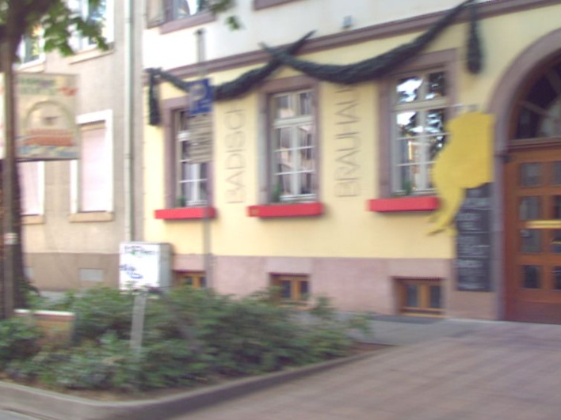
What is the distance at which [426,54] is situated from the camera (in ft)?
38.5

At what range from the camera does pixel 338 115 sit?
12715 mm

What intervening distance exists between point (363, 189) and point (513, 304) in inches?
111

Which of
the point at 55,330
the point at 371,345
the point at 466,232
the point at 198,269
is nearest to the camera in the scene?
the point at 55,330

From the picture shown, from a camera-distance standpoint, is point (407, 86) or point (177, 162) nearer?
point (407, 86)

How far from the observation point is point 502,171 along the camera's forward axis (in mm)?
11188

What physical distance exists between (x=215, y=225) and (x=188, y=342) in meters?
6.34

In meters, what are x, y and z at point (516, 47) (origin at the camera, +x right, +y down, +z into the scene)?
(3.19, -2.14, 10.90)

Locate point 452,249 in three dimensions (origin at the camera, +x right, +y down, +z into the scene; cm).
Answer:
(245, 56, 1143)

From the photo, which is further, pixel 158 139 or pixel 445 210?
pixel 158 139

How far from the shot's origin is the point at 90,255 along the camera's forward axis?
16.7 metres

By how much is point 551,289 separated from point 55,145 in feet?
22.2

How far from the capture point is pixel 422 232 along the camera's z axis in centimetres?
1171

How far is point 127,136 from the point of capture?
1589 centimetres

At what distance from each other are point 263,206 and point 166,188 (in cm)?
250

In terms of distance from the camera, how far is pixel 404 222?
470 inches

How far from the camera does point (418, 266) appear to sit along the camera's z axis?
1170 centimetres

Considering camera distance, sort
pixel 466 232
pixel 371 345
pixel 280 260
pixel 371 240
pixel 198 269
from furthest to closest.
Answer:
pixel 198 269 → pixel 280 260 → pixel 371 240 → pixel 466 232 → pixel 371 345

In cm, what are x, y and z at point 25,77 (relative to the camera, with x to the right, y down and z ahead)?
(-259, -131, 797)

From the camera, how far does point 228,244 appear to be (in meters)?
14.2

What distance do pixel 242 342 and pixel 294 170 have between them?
670cm

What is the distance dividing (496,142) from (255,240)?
15.1 feet

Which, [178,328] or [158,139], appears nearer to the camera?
[178,328]
